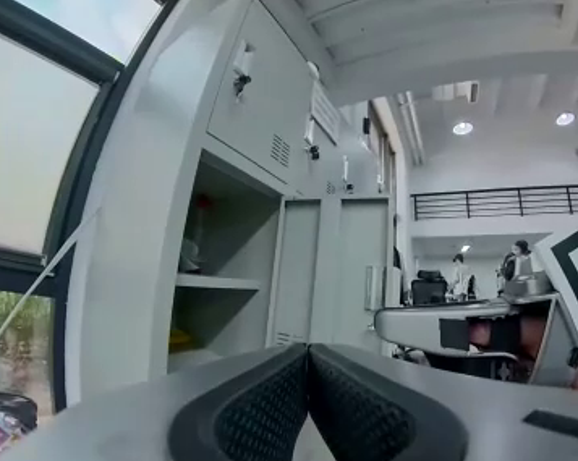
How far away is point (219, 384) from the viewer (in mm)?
73

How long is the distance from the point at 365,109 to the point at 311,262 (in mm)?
3202

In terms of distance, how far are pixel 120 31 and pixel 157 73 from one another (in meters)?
0.65

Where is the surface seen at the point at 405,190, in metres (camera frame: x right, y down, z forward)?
(3.094, -1.077, 6.064)

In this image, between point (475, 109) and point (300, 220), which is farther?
point (475, 109)

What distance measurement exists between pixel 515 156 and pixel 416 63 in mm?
5748

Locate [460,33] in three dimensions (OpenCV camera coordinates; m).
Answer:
(1.198, -1.401, 1.211)

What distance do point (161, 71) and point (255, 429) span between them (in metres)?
0.82

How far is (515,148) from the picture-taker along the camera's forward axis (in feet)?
14.94

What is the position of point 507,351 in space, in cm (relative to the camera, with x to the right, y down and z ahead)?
(14.2, 8.1, 11.8)

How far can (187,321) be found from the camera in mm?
696

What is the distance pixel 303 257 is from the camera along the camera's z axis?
534 millimetres

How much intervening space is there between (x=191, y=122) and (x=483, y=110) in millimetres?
6636

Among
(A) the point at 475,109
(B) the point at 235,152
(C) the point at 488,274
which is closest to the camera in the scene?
(B) the point at 235,152

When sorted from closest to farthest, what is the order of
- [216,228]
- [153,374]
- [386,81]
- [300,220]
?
1. [153,374]
2. [300,220]
3. [216,228]
4. [386,81]

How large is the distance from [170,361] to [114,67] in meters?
1.10

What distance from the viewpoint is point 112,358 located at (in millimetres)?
373

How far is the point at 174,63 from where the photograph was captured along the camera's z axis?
53.6 centimetres

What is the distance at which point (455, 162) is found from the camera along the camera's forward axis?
18.689 ft

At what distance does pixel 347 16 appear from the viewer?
1356mm

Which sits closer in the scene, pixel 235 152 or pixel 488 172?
pixel 235 152

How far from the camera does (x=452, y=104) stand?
4560mm

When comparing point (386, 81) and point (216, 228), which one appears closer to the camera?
point (216, 228)
